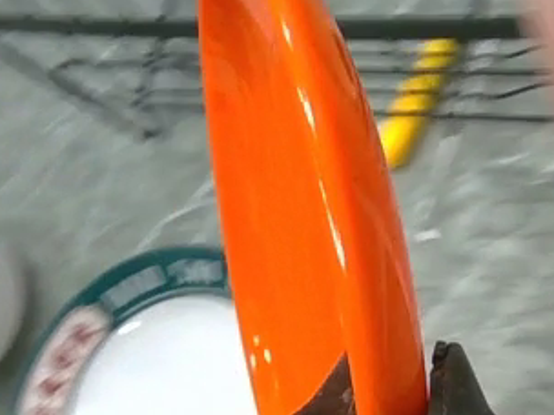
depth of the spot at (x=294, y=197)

199 millimetres

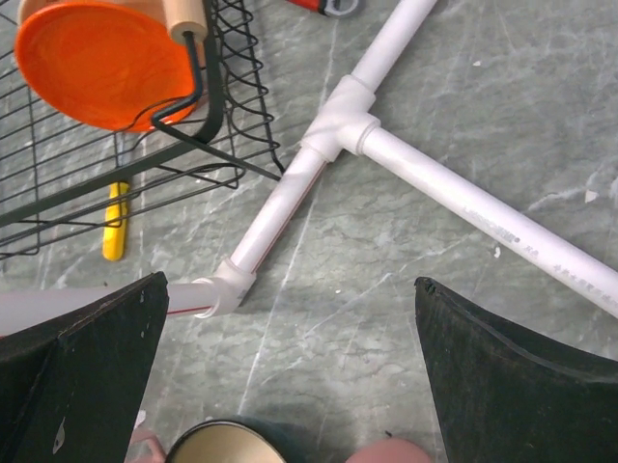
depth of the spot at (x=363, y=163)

362 millimetres

